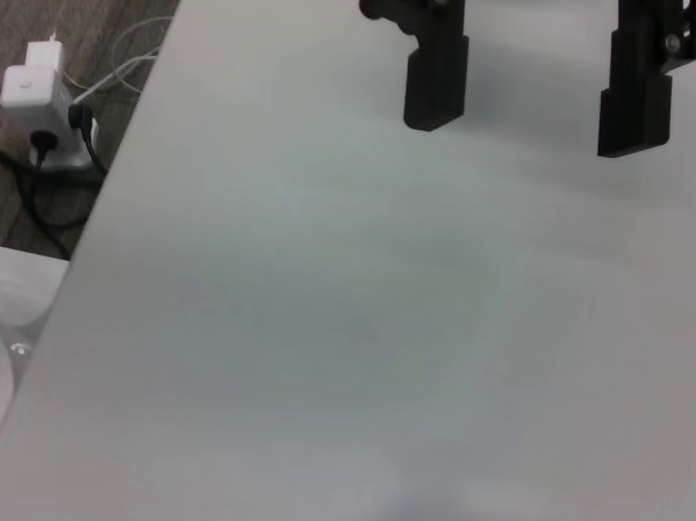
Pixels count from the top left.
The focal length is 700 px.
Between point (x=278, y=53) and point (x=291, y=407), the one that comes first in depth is point (x=291, y=407).
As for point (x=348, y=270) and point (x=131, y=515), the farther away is point (x=348, y=270).
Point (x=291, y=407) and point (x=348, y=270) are 4.9 cm apart.
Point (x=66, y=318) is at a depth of 22.6 cm.
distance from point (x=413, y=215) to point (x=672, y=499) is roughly 11.7 cm
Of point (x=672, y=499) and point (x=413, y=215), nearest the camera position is point (x=672, y=499).
